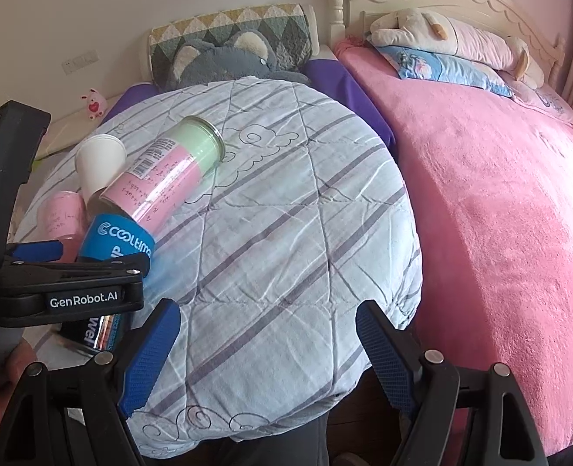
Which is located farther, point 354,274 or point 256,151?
point 256,151

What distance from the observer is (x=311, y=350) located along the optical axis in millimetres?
176

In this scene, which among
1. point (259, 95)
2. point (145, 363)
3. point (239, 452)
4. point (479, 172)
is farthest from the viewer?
point (479, 172)

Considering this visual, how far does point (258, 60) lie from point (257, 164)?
2.493 ft

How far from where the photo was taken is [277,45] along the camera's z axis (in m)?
0.858

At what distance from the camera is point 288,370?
0.168m

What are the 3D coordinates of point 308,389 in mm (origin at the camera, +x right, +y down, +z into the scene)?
(17, 109, 164)

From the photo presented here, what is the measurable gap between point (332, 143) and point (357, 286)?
0.606ft

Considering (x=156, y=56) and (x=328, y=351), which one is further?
(x=156, y=56)

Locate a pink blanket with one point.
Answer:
(503,214)

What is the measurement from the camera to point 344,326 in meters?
0.186

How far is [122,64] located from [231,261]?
141.0 centimetres

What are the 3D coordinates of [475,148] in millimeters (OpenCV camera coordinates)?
(494, -216, 544)

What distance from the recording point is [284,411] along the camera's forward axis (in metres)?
0.160

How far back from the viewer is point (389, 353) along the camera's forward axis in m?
0.083

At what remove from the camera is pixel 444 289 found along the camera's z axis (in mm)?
447

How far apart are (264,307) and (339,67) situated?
0.918 metres

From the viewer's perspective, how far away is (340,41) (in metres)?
0.980
